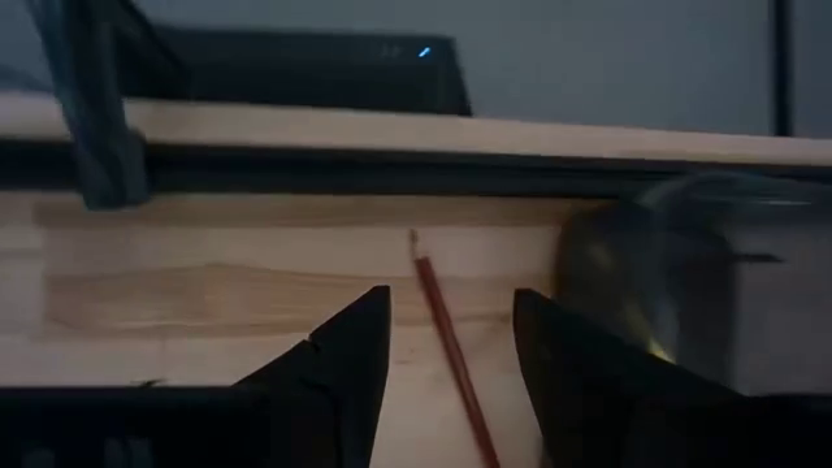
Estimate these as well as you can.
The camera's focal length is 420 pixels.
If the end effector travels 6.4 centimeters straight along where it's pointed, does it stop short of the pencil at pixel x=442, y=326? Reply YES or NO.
YES

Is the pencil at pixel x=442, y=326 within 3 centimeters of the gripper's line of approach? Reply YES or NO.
NO

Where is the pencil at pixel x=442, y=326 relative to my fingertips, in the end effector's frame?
right by 0.2 centimeters, down by 6.3 centimeters, forward by 9.4 centimeters

